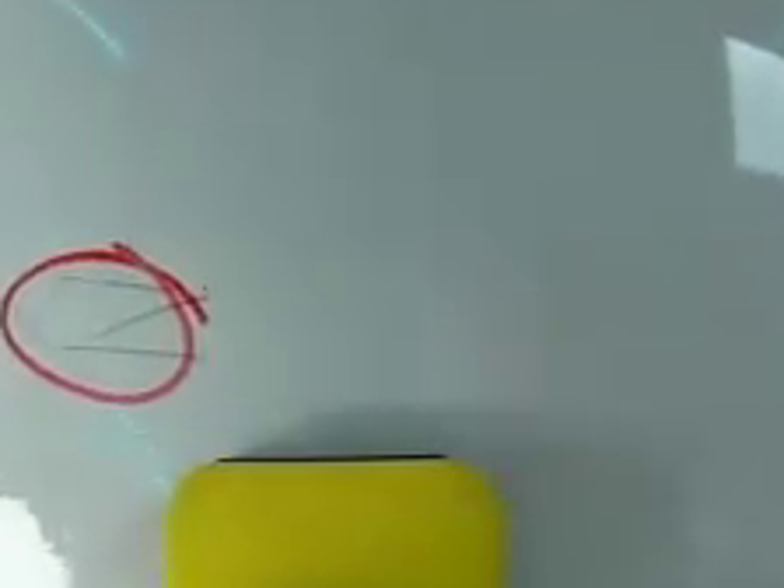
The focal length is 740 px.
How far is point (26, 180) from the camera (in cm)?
13.7
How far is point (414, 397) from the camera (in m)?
0.130
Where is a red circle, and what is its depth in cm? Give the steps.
Position in the image: (187, 309)
Edge pixels: (67, 391), (136, 253)
Size in pixels = √((136 − 67)² + (391 − 253)²) = 154 px
Real size ≈ 2.9 cm
Depth = focal length × real size ÷ size in pixels = 740 × 2.9 ÷ 154 = 13.9 cm
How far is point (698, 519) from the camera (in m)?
0.126
